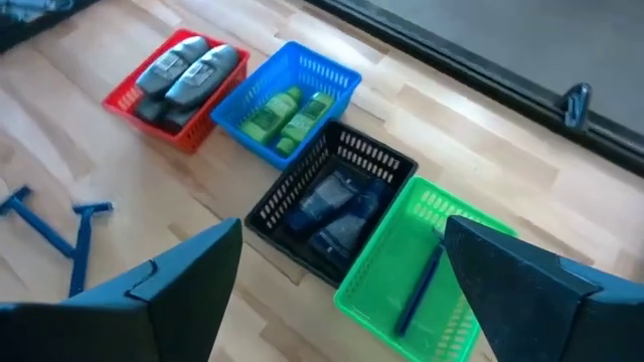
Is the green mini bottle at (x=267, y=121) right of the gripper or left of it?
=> left
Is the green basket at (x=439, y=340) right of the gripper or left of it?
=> right
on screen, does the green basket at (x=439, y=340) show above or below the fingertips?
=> below
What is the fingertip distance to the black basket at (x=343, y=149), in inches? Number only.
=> 11.4
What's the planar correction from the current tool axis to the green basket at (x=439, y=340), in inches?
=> right by 4.0, then down by 7.8
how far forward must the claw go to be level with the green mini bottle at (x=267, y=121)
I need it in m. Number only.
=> 0.304
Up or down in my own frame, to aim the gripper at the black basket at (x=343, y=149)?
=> down
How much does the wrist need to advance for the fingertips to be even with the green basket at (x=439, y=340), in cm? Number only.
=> 14.3
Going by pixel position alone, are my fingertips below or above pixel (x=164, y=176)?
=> below
